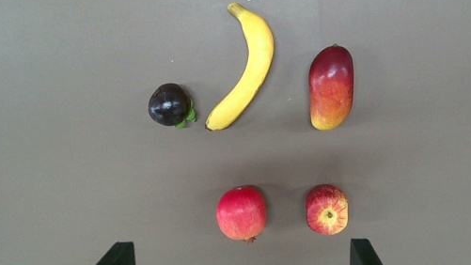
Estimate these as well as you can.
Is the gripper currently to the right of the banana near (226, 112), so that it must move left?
Yes
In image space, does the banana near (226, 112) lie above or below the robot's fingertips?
In the picture, the banana near (226, 112) is above the robot's fingertips.
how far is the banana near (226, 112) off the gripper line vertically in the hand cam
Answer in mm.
Moving 28 mm up aligns it.
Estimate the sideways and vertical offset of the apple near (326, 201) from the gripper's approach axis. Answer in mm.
The gripper should go 95 mm to the right and 101 mm down.
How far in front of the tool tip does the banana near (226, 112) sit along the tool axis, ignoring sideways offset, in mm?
Roughly 376 mm ahead of the tips.
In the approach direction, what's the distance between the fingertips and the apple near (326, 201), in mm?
Something like 359 mm.
